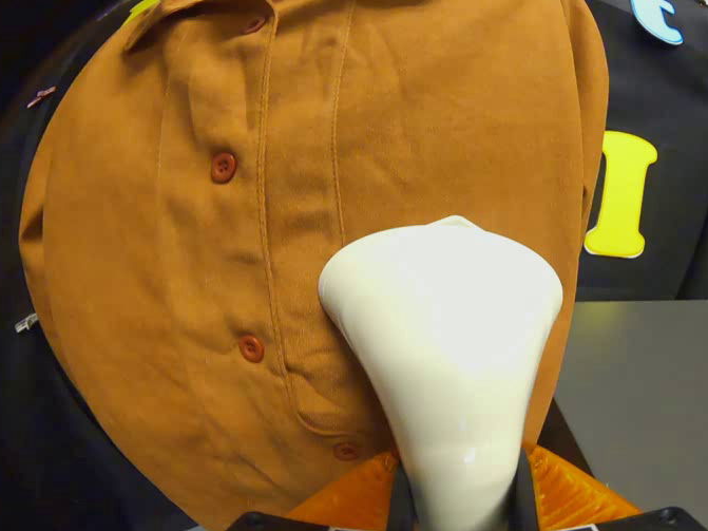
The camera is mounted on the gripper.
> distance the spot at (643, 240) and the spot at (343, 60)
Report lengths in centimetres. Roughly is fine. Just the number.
78
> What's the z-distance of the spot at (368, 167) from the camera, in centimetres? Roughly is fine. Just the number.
15
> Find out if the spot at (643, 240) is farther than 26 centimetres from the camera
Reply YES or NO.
YES
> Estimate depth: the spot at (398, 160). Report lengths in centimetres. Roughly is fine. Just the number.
15
